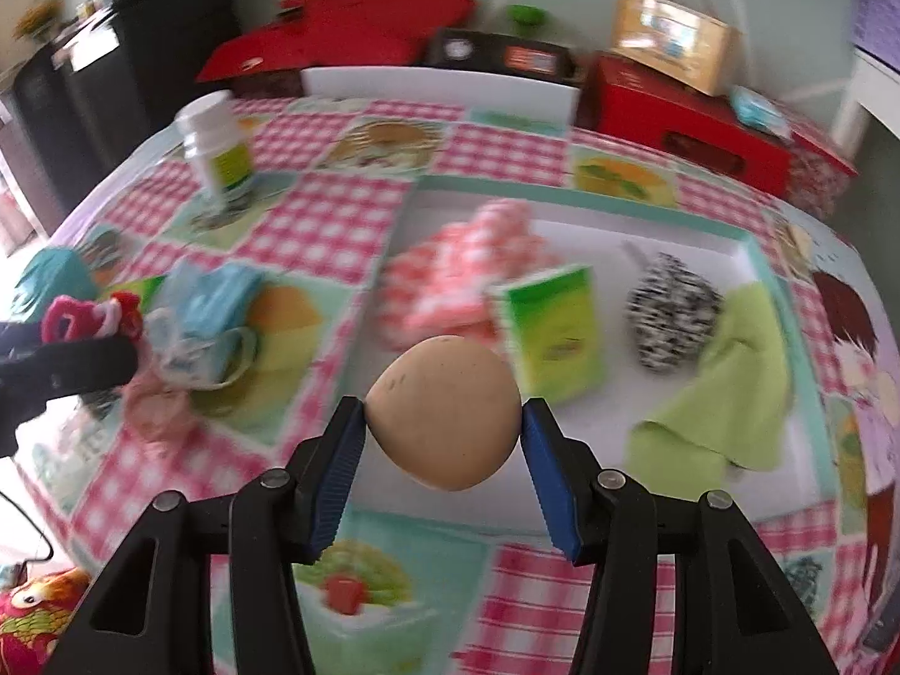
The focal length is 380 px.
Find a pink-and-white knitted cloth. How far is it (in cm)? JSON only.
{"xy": [463, 270], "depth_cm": 18.8}
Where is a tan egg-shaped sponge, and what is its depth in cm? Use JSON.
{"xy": [443, 414], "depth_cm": 11.0}
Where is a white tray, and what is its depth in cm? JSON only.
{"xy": [668, 239], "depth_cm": 27.3}
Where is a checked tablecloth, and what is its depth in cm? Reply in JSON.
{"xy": [345, 215], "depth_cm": 30.0}
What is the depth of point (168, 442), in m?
0.167
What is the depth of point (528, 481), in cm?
16.9
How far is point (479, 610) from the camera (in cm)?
13.1
